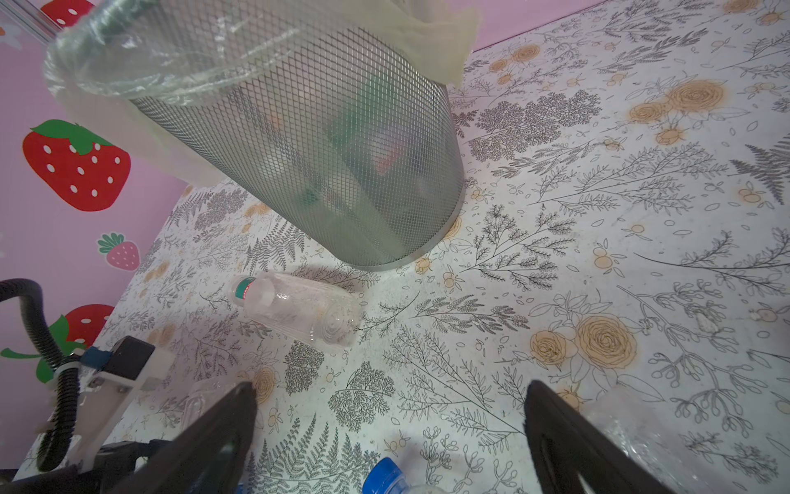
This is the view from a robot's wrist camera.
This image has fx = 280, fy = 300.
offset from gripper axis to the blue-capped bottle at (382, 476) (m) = 0.007 left, 0.149 down
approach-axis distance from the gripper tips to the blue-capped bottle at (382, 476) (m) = 0.049
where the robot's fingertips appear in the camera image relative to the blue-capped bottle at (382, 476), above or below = above
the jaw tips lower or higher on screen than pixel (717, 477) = higher
